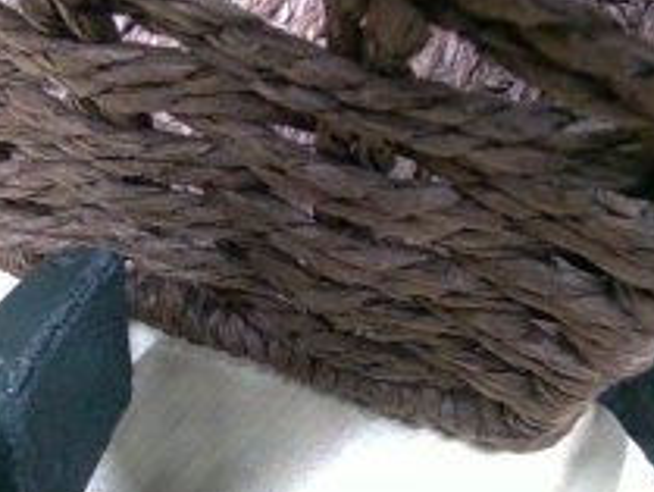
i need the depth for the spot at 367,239 7.3 cm
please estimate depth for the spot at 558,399 7.8 cm
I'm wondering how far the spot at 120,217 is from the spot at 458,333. 4.3 cm
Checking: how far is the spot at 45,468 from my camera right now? 6.4 cm
